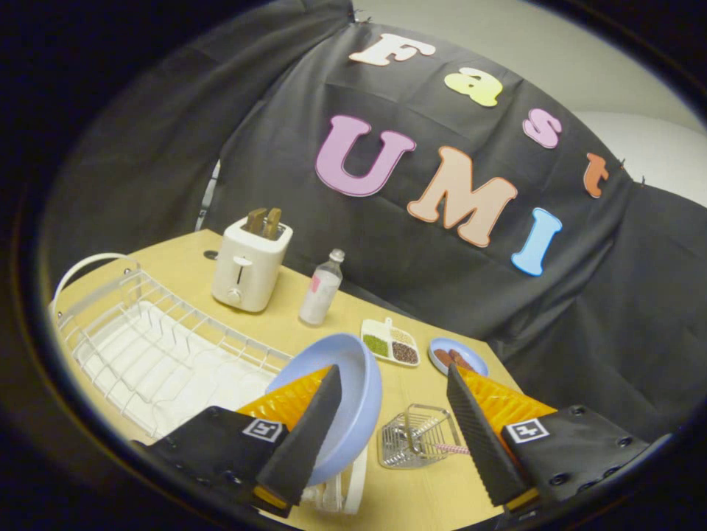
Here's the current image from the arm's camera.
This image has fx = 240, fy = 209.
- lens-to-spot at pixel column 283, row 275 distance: 0.672 m
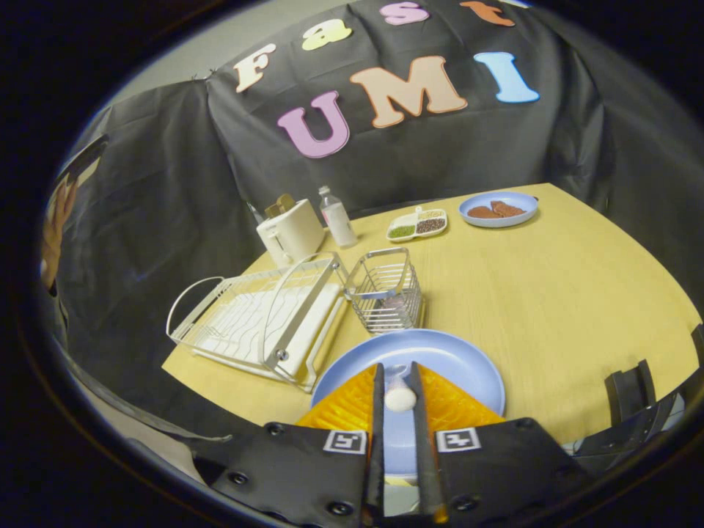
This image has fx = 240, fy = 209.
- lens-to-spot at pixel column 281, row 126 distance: 0.834 m
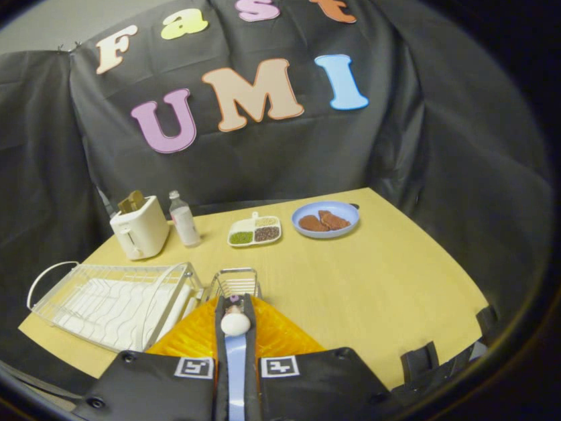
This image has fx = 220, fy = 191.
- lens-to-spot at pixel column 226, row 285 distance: 0.436 m
